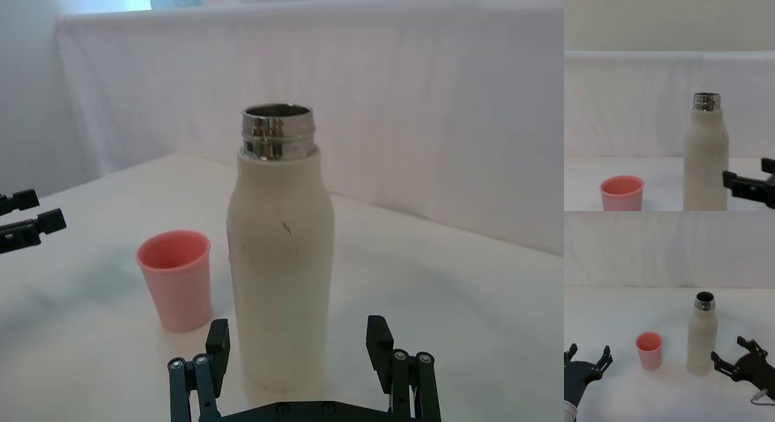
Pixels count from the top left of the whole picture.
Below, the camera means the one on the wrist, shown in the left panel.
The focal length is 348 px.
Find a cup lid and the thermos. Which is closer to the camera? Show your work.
Cup lid: pixel (175, 281), depth ≈ 30.2 cm
Thermos: pixel (280, 265), depth ≈ 20.0 cm
Compare the depths: 20.0 < 30.2
Closer: thermos
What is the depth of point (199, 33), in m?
0.628
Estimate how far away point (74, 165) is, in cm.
100.9
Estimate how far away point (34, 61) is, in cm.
85.6
